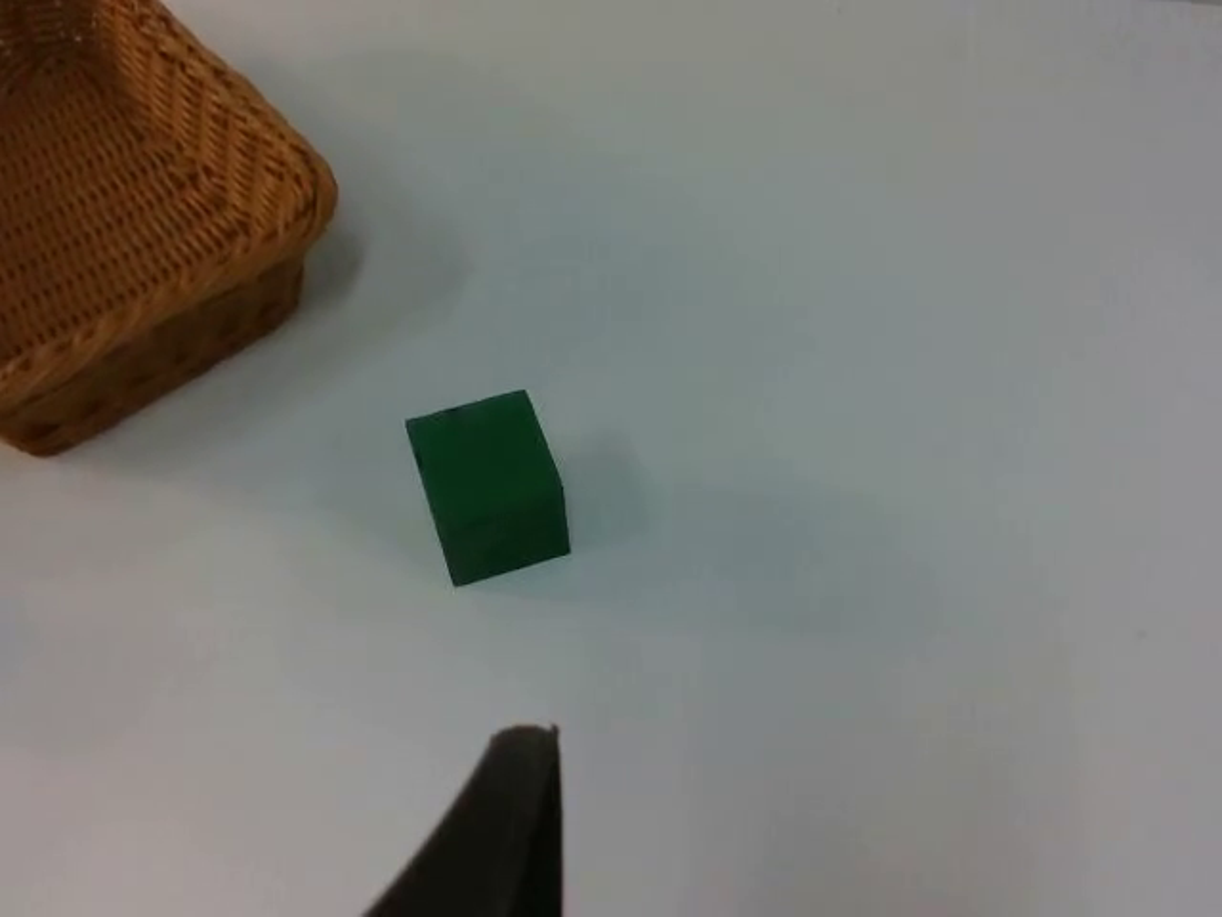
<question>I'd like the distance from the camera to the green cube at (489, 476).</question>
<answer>42.4 cm</answer>
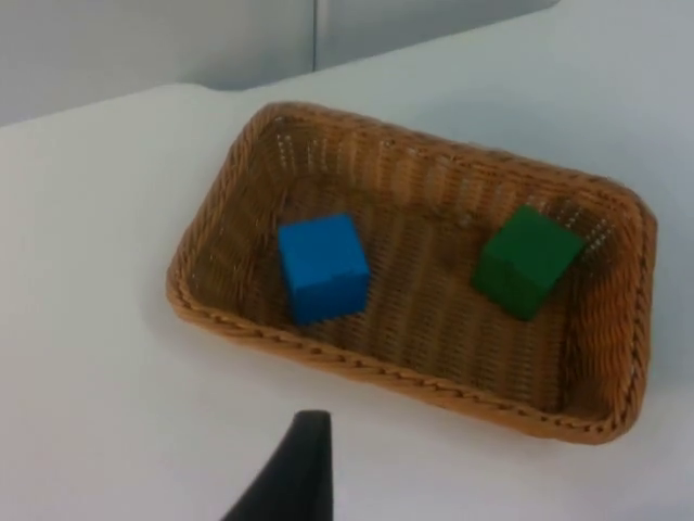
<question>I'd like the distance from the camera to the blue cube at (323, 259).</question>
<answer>42.6 cm</answer>
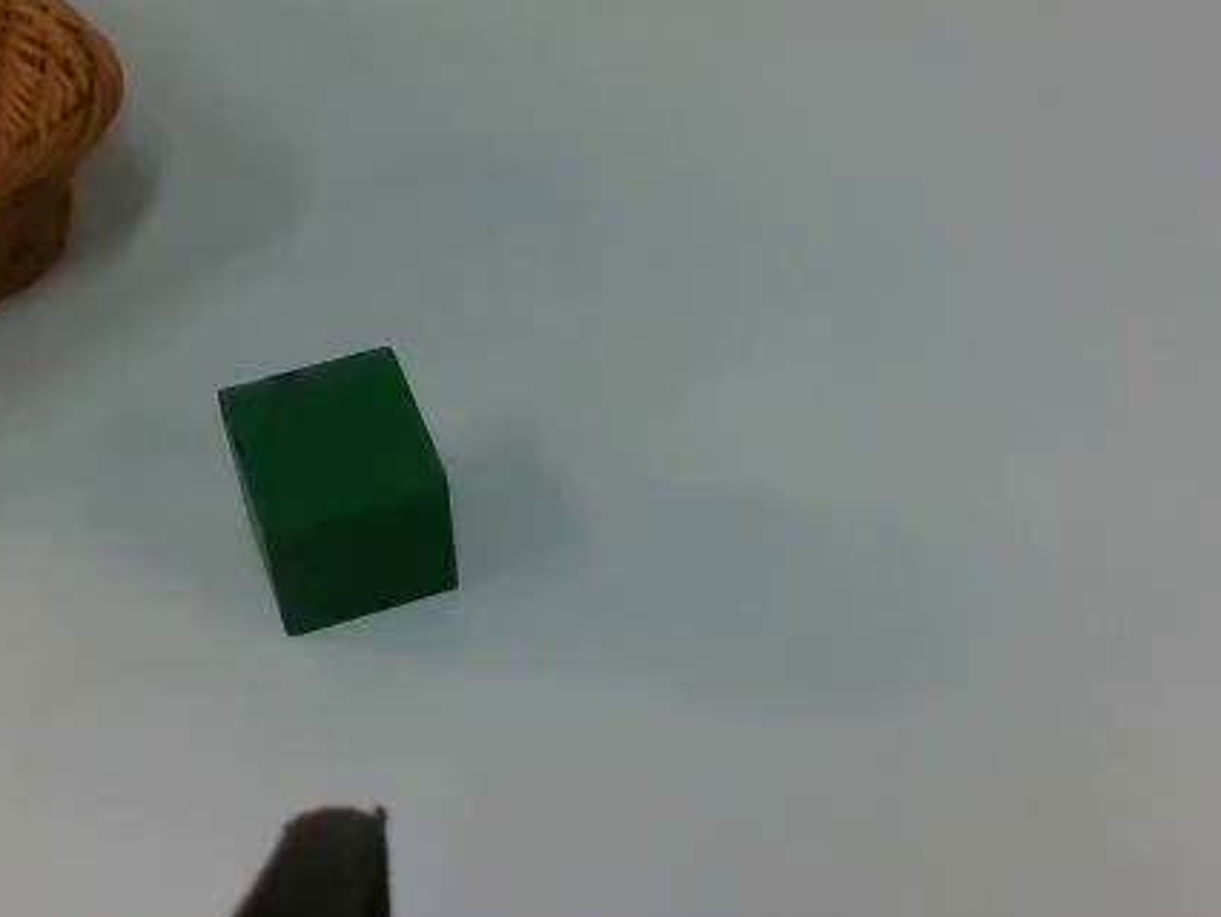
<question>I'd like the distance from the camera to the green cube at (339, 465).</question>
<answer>43.8 cm</answer>
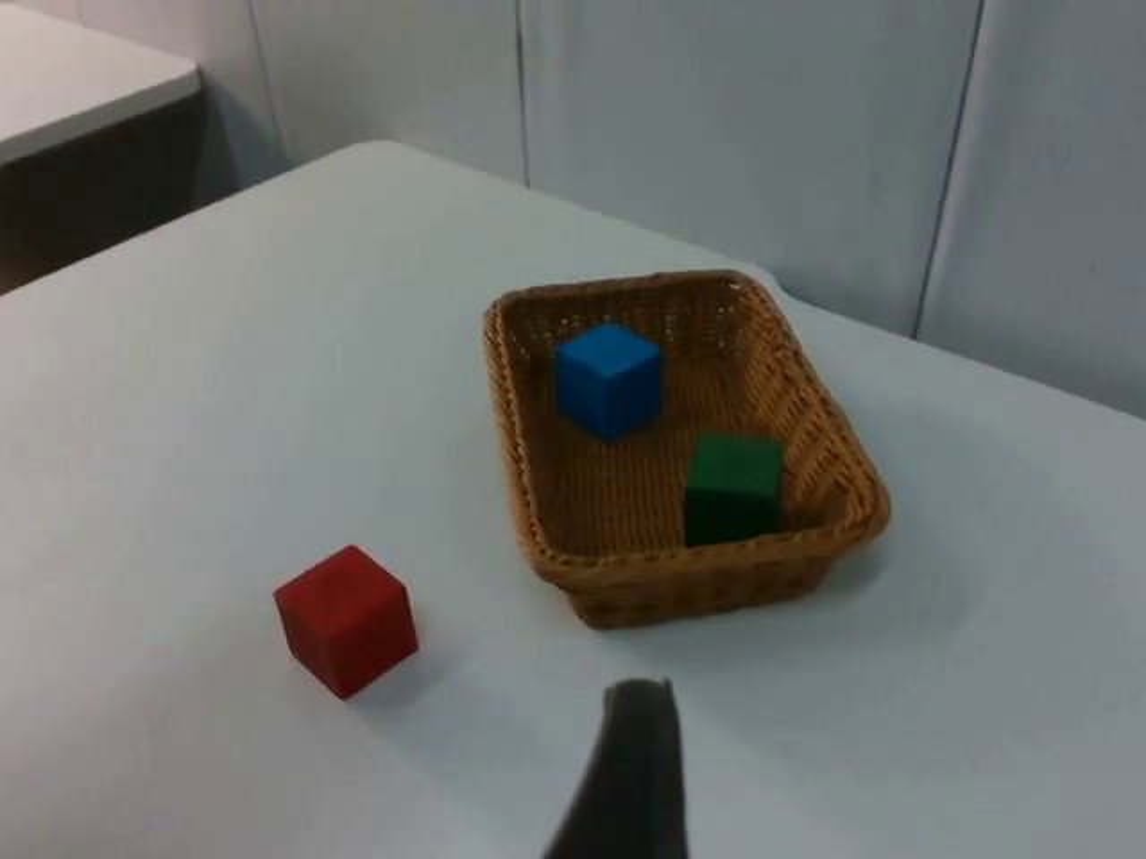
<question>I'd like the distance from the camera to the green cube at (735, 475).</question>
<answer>59.3 cm</answer>
